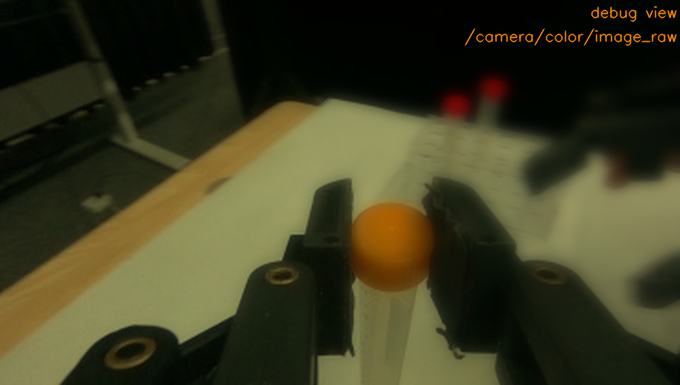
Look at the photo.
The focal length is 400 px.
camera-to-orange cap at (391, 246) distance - 8.9 centimetres
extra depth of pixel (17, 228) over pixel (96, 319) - 105.9 centimetres
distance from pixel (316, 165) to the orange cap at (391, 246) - 43.7 centimetres
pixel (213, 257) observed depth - 40.4 centimetres
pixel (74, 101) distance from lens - 157.7 centimetres
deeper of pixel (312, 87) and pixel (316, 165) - Pixel (312, 87)
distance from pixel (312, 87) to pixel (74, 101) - 93.6 centimetres
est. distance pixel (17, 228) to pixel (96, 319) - 139.5 centimetres
